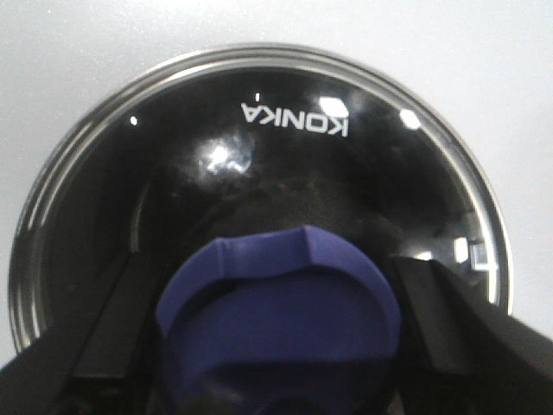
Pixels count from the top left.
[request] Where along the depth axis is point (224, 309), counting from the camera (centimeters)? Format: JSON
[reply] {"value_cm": 8.9}
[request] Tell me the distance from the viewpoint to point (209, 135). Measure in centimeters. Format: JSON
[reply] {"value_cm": 14.7}
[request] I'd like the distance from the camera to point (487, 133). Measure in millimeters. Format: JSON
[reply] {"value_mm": 239}
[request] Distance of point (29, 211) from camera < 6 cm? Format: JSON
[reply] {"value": false}
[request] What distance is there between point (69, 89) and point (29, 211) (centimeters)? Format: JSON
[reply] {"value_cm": 10.9}
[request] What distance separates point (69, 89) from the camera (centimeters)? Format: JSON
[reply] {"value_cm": 22.6}
